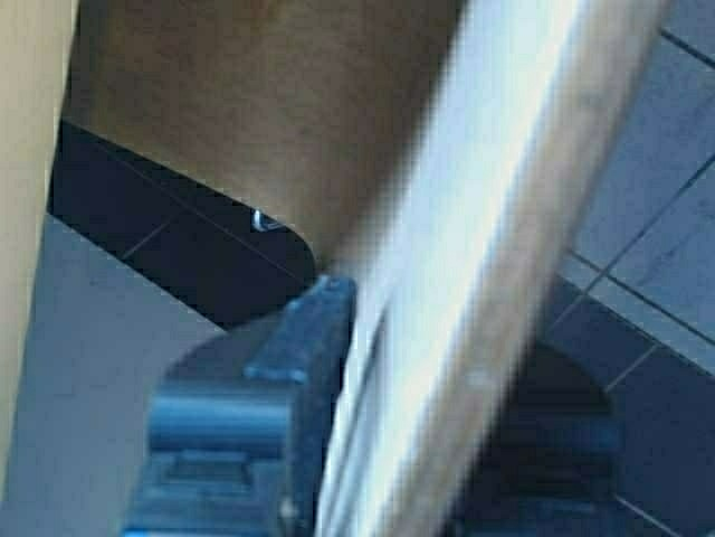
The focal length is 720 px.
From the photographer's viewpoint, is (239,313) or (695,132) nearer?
(695,132)

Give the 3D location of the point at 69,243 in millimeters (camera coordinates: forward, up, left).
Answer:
(937, 11, 420)

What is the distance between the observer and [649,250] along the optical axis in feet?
2.756

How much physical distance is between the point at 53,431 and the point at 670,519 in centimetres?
85.1

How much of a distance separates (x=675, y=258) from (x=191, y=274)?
669mm

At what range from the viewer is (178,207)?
1.039 metres

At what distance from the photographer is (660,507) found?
104.8 cm

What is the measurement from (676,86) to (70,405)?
2.414 feet

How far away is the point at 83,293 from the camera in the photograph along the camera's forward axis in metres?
0.897

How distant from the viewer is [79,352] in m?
0.843

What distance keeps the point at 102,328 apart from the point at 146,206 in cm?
23.6

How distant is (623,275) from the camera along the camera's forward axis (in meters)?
0.869

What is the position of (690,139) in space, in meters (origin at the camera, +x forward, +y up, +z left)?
(0.758, 0.119, -0.318)

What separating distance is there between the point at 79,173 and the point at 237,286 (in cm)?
28.3

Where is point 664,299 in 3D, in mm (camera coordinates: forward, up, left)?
(867, -58, -330)

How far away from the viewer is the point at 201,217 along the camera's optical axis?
1.035 metres

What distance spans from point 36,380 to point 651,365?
74.1 centimetres

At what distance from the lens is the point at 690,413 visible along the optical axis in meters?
0.944

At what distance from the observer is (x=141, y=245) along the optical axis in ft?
3.458
